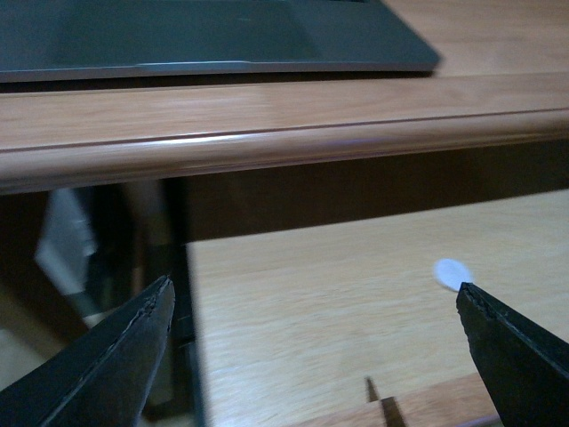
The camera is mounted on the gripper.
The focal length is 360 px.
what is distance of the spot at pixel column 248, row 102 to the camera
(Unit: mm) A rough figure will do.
193 millimeters.
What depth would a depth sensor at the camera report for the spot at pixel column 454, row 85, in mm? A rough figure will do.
236 millimeters.
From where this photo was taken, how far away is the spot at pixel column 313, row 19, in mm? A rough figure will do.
256 millimeters.
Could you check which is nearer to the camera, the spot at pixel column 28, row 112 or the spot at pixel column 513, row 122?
The spot at pixel column 28, row 112.
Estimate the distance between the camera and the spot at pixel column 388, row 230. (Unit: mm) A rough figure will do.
249 millimeters.
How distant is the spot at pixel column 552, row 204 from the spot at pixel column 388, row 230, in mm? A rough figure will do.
148 millimeters.
